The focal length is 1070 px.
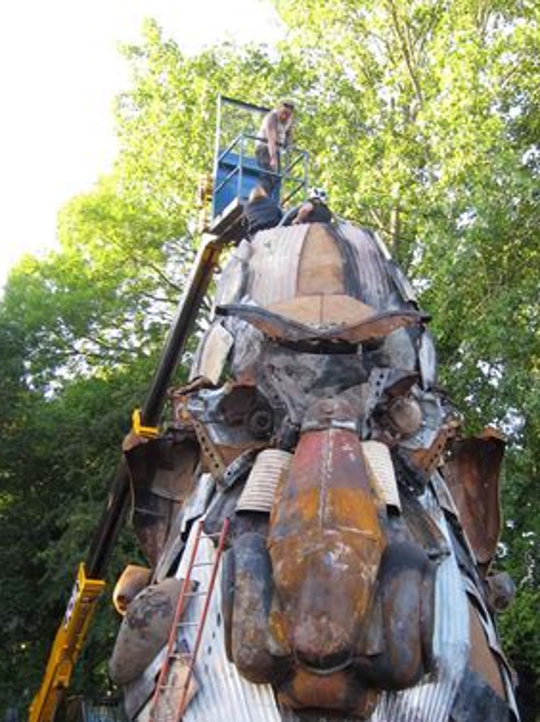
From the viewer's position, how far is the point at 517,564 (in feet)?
74.1

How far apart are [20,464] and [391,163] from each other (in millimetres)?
12741

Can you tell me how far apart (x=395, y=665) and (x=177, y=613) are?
2290 mm

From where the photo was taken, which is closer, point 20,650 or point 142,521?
point 142,521

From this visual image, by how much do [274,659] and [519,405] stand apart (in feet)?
45.4

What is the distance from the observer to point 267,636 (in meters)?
7.62

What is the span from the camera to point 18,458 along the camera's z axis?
28532 millimetres

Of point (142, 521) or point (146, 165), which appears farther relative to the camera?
point (146, 165)

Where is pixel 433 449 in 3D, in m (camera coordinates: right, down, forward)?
(1.45, 0.78, 9.43)

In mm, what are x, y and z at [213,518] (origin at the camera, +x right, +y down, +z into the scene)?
(-493, 1371, 9336)

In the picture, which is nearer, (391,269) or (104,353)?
(391,269)

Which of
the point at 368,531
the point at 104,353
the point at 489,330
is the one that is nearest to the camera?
the point at 368,531

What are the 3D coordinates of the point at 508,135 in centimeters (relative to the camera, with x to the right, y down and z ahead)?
(545, -515, 2474)

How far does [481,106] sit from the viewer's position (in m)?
22.3

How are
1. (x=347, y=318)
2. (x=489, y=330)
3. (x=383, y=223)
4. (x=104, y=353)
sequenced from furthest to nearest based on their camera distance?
(x=104, y=353) → (x=383, y=223) → (x=489, y=330) → (x=347, y=318)

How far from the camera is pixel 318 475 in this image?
318 inches

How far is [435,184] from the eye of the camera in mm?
22691

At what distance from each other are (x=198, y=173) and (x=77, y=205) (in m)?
8.22

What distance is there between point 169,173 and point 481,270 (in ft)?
32.7

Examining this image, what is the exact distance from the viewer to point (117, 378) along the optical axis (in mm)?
29999

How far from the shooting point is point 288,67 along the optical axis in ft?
87.9

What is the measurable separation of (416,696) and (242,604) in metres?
1.49

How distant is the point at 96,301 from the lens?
104 feet
